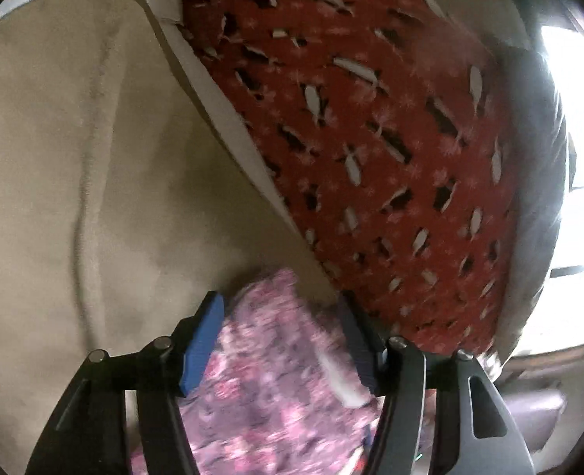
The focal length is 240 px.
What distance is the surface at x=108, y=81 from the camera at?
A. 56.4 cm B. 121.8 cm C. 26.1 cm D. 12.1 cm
D
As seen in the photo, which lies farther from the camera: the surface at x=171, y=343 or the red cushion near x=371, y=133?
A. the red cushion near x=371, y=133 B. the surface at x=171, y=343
A
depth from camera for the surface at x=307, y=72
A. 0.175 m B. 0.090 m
A
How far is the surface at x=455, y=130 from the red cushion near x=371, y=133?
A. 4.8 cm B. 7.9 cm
B
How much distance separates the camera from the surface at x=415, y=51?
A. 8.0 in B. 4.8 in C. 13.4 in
B
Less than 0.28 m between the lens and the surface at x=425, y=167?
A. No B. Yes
B
